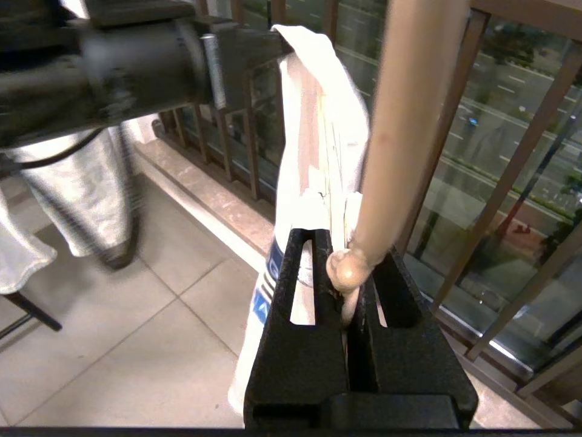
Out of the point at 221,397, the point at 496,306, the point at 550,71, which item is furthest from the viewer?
the point at 221,397

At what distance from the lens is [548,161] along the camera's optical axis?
0.537 metres

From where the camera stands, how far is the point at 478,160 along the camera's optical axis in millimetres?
619

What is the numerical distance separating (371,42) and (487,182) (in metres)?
0.297

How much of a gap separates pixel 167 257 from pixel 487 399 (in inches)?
43.61

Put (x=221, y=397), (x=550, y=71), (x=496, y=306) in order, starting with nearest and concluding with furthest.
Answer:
(x=550, y=71), (x=496, y=306), (x=221, y=397)

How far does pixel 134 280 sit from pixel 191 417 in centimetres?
53.1

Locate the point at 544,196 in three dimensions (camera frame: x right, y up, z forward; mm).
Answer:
(378, 32, 571)

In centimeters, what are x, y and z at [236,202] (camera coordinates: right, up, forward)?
(-17.9, 5.1, 129.1)

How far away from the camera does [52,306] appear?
1396mm

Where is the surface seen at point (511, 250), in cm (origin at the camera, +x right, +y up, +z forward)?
(38.5, -5.7, 67.2)

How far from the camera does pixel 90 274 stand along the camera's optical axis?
1455 millimetres

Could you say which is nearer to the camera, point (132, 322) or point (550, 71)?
point (550, 71)

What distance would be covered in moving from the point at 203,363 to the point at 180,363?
7.4 cm

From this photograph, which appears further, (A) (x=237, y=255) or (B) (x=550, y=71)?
(A) (x=237, y=255)

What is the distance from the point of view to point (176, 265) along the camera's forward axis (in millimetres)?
1432

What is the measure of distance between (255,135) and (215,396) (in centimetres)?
76.4

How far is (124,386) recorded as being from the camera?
1200 millimetres

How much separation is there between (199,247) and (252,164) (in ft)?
1.548

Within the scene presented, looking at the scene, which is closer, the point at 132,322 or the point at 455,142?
the point at 455,142

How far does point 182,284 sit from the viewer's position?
54.41 inches

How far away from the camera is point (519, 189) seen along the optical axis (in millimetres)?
593

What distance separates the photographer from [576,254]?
58.3 centimetres
